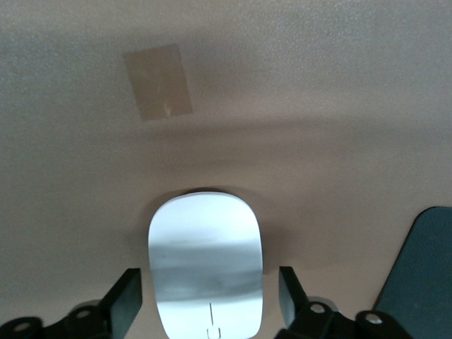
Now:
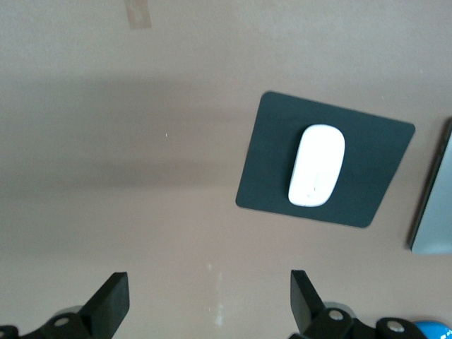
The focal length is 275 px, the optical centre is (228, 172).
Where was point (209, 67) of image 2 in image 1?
[318, 180]
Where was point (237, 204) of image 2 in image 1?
out of view
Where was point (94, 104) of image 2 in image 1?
[80, 268]
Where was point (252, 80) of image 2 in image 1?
[403, 194]
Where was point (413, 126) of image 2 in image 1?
out of view
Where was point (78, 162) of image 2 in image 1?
out of view
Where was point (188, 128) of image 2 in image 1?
[270, 285]
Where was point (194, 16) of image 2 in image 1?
[293, 81]
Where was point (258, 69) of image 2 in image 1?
[419, 173]
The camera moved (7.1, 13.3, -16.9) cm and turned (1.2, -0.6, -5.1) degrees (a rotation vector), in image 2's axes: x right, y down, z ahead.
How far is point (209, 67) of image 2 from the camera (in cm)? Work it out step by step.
In image 1: (318, 180)
Lens distortion: small
With the camera's turn undone = (318, 180) rotated by (-1.2, 0.6, 5.1) degrees = (320, 194)
Shift in y = 194 - 67 = 127 px
Pixels from centre = 194 - 172 = 22 px
Depth = (focal length × move down - pixels from centre × move ahead) / shift = (275 × 13.3 - 22 × (-16.9)) / 127 = (3657.5 - (-371.8)) / 127 = 4029.3 / 127 = 31.7 cm
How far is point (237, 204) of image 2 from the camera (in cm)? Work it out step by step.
In image 1: out of view, so can't triangulate
Depth ≈ 38.5 cm
